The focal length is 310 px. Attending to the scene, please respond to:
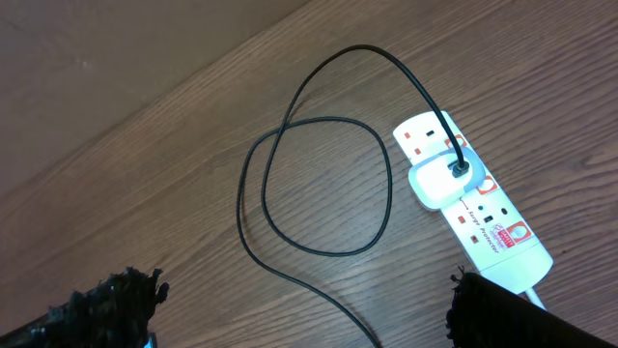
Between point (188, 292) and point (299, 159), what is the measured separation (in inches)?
9.40

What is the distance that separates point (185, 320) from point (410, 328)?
0.29m

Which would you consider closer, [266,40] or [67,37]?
[67,37]

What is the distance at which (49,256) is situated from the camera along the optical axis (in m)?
0.53

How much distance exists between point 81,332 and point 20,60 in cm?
48.8

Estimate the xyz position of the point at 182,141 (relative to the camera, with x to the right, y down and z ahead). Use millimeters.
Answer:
(-195, -49, 492)

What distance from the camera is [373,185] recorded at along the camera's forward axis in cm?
38.5

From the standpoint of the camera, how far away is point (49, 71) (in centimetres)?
41.9

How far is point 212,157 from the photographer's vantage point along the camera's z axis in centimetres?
46.8

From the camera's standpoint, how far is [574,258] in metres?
0.31

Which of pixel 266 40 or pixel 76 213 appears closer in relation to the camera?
pixel 266 40

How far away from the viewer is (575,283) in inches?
11.86

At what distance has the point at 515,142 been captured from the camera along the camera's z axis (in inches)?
13.62

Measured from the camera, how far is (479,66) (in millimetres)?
377

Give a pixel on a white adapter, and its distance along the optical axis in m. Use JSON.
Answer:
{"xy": [442, 179], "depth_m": 0.305}

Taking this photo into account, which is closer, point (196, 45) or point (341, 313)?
point (341, 313)

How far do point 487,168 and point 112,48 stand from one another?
0.50m

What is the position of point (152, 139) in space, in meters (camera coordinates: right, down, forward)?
(-0.254, -0.054, 0.514)
